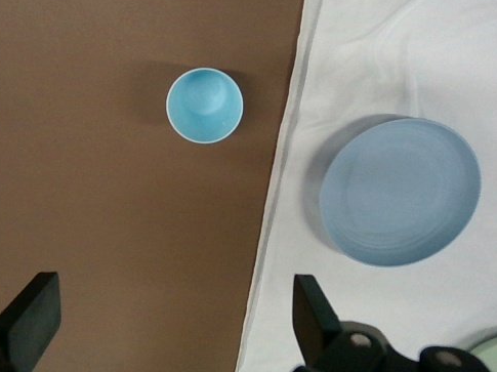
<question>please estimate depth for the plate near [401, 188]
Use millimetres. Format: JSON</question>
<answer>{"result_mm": 498}</answer>
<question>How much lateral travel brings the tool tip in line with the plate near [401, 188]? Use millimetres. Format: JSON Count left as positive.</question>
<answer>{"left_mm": -262}</answer>
